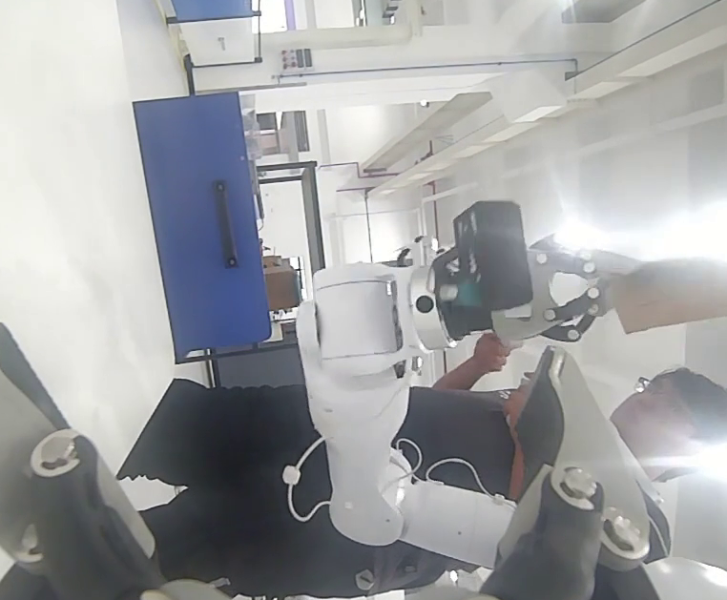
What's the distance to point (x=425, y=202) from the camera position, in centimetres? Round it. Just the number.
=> 805
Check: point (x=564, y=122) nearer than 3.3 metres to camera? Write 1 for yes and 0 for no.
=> 0
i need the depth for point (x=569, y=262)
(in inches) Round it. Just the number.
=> 14
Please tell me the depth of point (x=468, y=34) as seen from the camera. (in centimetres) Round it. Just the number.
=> 612
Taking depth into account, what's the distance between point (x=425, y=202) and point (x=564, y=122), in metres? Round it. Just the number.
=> 2.37
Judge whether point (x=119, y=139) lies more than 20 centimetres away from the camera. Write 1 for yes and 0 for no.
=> 1
